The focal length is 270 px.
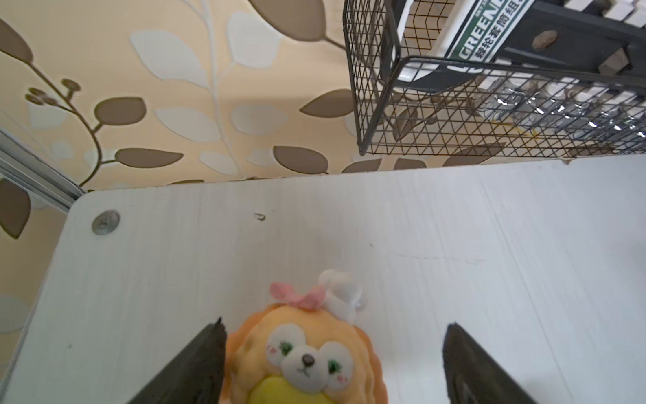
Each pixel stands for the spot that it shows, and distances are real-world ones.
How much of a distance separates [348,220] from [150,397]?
0.352ft

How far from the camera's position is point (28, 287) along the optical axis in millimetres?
475

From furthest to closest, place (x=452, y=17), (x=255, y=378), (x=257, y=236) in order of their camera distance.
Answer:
1. (x=452, y=17)
2. (x=257, y=236)
3. (x=255, y=378)

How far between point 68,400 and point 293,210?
11.5cm

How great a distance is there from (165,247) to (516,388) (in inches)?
5.87

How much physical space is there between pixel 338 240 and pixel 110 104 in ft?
1.260

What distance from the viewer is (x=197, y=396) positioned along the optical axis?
0.083 meters

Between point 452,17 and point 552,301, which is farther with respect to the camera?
point 452,17

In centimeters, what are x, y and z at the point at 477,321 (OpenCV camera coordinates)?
(7.7, 5.5, 13.6)

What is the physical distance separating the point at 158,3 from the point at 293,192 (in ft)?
0.810

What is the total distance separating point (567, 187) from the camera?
172 millimetres

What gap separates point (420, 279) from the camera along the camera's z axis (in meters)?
0.143

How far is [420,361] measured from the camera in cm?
12.8

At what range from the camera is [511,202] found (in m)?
0.165

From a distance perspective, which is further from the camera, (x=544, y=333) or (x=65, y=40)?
(x=65, y=40)

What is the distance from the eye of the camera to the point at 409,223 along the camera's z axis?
15.6 centimetres

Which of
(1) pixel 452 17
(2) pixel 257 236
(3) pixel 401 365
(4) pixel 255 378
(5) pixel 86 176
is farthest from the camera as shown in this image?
(5) pixel 86 176

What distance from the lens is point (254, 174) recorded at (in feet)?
1.690

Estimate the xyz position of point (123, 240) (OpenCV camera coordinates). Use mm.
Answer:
(-100, 17, 144)

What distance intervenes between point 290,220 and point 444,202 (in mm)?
93

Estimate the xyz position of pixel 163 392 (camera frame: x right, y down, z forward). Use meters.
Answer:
(-0.038, 0.042, 0.070)

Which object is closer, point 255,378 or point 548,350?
point 255,378

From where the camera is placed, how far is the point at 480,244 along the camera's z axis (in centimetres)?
15.2
